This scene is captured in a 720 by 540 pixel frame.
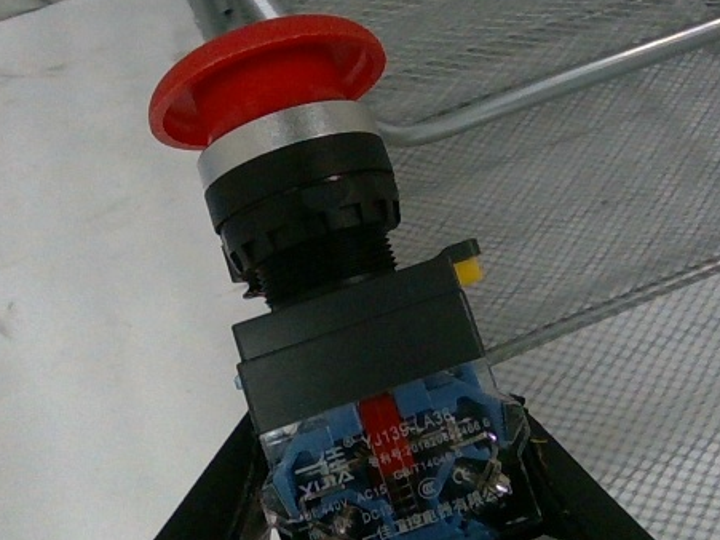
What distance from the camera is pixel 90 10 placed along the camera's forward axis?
0.42 meters

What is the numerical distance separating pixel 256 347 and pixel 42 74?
0.40 m

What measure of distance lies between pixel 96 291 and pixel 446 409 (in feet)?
0.94

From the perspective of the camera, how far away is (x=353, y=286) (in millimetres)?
81

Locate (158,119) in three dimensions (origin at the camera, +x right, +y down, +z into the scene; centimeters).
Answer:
(-2.7, -2.0, 8.5)

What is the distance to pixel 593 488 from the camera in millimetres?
81

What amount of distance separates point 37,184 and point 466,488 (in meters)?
0.36

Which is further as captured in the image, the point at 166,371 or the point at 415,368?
the point at 166,371

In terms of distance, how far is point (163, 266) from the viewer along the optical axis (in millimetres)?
331

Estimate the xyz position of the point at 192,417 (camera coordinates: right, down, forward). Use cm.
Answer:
(-7.8, 6.8, 29.0)

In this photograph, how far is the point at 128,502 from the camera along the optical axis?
10.62 inches

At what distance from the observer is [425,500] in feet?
0.25

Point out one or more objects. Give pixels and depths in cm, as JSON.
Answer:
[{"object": "button", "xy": [340, 365], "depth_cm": 7.9}]

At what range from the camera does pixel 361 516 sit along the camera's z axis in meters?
0.08

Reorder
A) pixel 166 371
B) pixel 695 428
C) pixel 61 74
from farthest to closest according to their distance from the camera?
pixel 61 74 > pixel 166 371 > pixel 695 428

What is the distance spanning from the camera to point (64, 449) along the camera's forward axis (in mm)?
284

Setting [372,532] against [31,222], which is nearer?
[372,532]

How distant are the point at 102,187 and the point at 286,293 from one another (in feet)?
1.02
